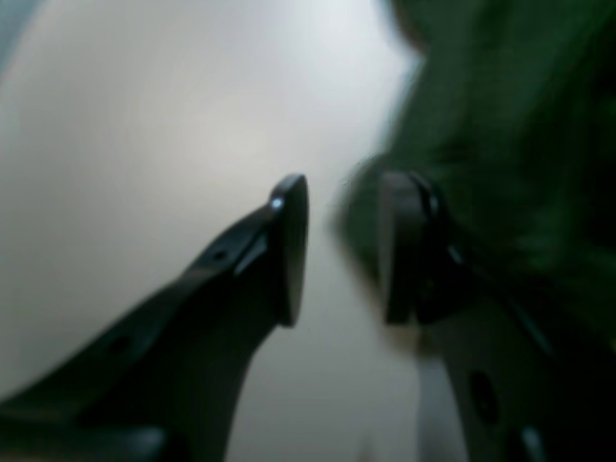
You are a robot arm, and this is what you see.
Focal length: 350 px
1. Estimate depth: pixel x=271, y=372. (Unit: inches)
7.3 in
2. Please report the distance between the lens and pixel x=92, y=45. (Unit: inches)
11.5 in
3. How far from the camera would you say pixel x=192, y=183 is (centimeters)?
23.0 cm
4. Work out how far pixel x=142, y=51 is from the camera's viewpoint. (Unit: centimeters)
27.4 cm
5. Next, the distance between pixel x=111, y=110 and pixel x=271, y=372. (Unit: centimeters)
21.5 cm
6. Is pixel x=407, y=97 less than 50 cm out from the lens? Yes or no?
Yes
